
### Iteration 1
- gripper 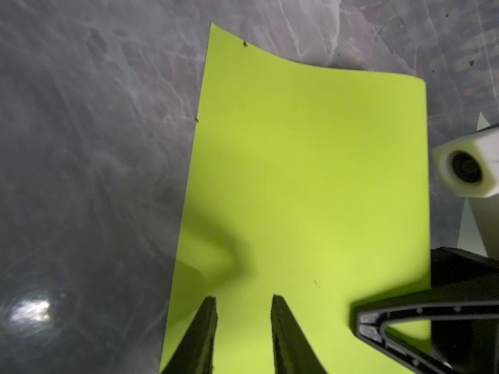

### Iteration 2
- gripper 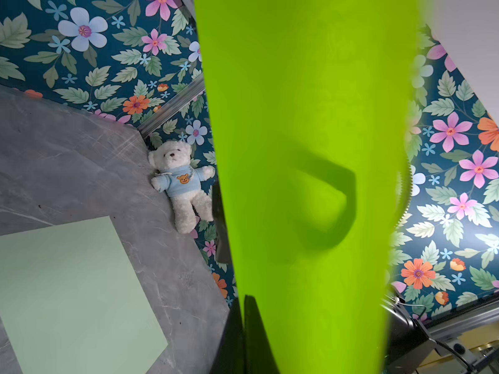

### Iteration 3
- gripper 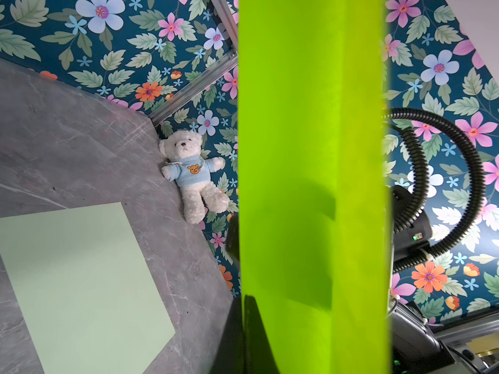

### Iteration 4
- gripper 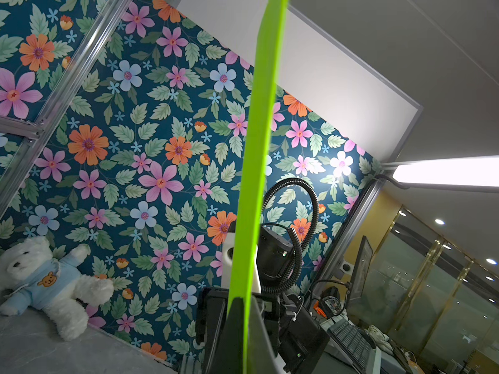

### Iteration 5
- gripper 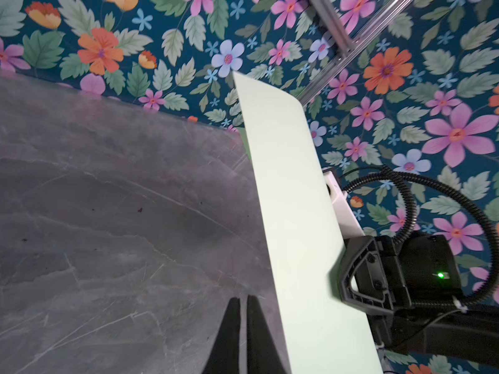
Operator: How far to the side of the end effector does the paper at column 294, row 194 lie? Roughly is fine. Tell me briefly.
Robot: Approximately 4 centimeters right.
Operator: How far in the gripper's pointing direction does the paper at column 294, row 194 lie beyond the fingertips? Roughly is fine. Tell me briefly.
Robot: Around 9 centimeters forward.
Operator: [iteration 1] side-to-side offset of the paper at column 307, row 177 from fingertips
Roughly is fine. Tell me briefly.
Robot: Estimate: 3 centimeters right.
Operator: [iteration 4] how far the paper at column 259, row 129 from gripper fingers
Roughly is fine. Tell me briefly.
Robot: roughly 7 centimeters
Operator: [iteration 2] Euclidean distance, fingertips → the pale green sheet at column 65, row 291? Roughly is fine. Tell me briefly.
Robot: roughly 41 centimeters
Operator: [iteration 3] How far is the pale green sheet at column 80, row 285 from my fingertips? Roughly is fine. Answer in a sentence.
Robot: The gap is 39 centimeters.
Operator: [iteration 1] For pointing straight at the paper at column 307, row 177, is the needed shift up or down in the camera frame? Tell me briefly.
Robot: Up, toward the paper at column 307, row 177.
